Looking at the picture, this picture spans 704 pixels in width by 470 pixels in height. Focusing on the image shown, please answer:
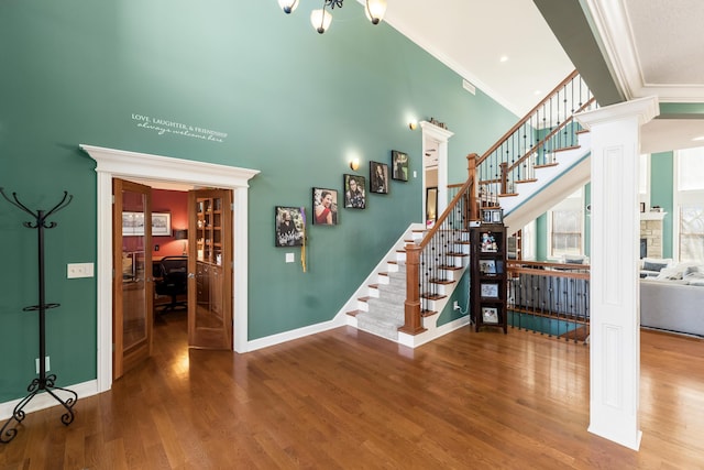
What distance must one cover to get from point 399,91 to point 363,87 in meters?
1.00

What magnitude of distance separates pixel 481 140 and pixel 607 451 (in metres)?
7.48

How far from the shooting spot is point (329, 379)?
318 cm

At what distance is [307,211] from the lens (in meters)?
4.52

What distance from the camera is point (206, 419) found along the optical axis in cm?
249

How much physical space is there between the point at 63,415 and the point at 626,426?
4.30 metres

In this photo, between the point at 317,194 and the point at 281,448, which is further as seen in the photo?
the point at 317,194

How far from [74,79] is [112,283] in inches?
76.5

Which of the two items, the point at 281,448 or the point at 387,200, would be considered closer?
the point at 281,448

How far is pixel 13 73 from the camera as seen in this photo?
2574mm

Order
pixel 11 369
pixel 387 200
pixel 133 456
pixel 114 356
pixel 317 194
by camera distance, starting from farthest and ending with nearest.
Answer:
pixel 387 200, pixel 317 194, pixel 114 356, pixel 11 369, pixel 133 456

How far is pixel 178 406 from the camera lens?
268cm

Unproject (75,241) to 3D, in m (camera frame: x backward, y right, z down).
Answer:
(-2.84, -2.58, 0.06)

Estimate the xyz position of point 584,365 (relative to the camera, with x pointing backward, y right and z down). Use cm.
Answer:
(-341, 260, 146)

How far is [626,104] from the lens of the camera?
2.09 meters

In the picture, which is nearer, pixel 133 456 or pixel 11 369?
pixel 133 456

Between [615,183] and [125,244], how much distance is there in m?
4.51

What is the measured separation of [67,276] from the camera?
2.81m

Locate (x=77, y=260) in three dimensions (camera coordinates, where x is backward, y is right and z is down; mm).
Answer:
(-2854, -2566, 237)

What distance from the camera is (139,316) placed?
3549 mm

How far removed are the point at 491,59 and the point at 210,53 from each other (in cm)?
626

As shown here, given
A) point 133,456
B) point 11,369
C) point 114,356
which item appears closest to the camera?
point 133,456

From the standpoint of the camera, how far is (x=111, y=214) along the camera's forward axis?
3012mm
